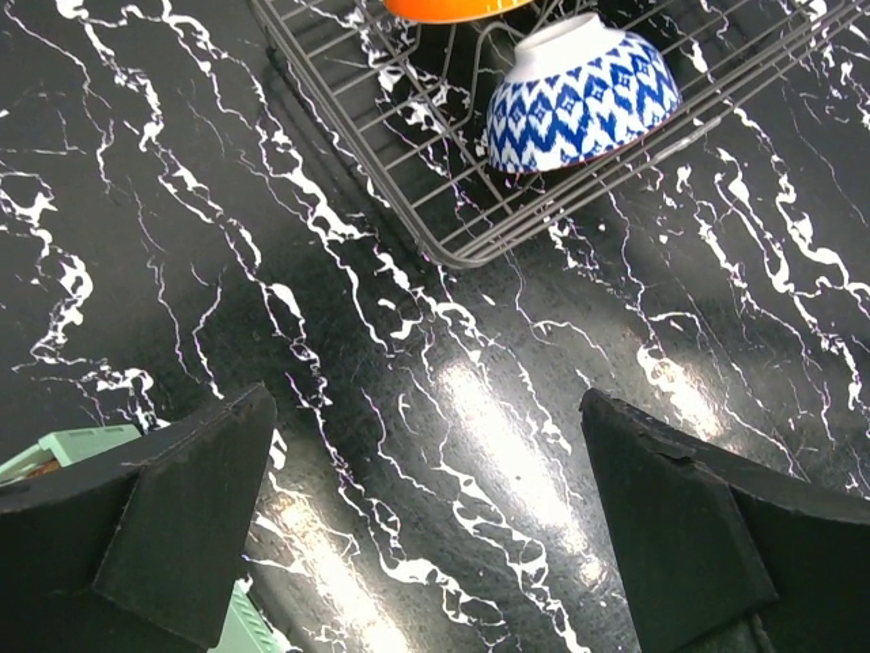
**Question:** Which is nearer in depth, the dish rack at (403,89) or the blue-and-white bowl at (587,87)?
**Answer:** blue-and-white bowl

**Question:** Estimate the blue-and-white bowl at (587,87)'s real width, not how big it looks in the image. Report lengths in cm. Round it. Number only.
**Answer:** 10

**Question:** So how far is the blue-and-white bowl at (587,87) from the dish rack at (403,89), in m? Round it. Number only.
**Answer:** 0.15

